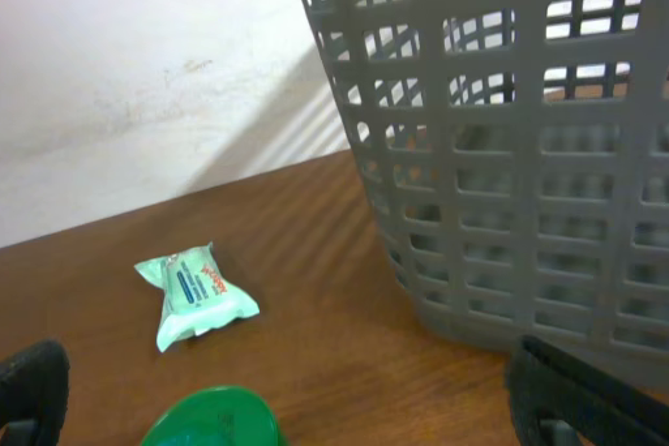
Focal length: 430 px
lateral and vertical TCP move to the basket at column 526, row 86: 8.4 cm right; 4.5 cm up
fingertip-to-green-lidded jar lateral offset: 3.6 cm left
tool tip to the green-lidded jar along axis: 5.8 cm
